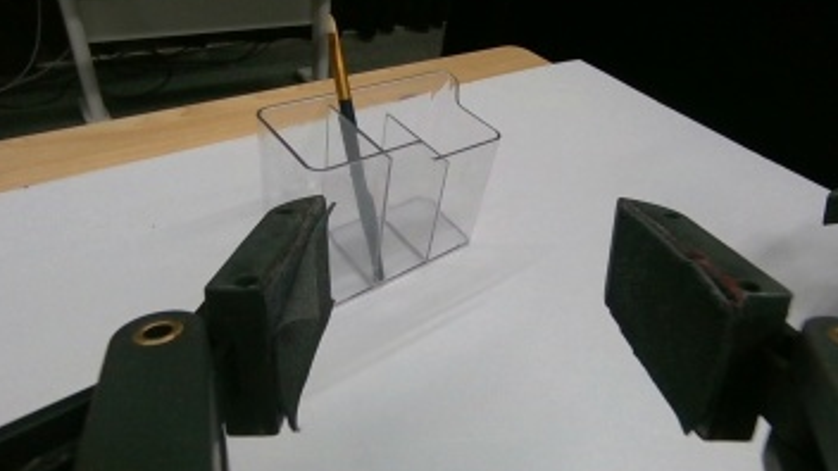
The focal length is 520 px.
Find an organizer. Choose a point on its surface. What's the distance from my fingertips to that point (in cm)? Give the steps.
Where the fingertips would meet: at (466, 241), depth ≈ 11.2 cm
Organizer: at (398, 167), depth ≈ 25.7 cm
Ahead = object depth - fingertip depth = 25.7 - 11.2 = 14.5 cm
Right of the fingertips ≈ -2.0 cm
Down from the fingertips ≈ -2.8 cm
Distance = sqrt(ahead^2 + right^2 + down^2) = sqrt(14.5^2 + (-2.0)^2 + (-2.8)^2) = 14.9 cm
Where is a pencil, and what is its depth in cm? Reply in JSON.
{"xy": [346, 108], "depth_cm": 28.2}
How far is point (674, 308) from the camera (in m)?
0.08
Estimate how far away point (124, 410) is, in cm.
5.4
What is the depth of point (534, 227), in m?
0.38
